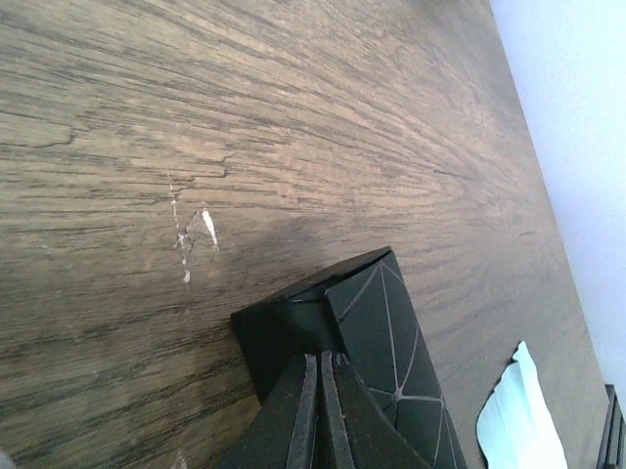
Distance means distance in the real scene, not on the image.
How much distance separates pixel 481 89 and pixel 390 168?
0.29 metres

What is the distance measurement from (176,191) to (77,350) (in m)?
0.05

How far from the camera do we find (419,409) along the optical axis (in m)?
0.11

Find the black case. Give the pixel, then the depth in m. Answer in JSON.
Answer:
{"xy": [377, 333], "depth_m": 0.107}

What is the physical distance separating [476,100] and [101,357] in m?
0.42

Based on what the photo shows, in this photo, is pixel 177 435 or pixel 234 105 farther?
pixel 234 105

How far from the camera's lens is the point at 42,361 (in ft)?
0.26

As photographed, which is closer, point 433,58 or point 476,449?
point 476,449

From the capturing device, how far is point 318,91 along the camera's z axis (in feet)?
0.59

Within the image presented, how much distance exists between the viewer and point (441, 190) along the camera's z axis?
0.26 metres

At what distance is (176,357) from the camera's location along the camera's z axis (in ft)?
0.33

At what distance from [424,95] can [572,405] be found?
1.137 feet

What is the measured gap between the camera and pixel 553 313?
1.383 ft

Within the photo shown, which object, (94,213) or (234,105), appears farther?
(234,105)

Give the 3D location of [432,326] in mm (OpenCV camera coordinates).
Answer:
(63, 48, 207)

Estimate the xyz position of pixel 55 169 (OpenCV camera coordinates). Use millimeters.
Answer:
(-61, -16, 89)

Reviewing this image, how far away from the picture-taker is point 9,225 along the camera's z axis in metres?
0.08

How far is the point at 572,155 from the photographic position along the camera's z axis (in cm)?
59.7
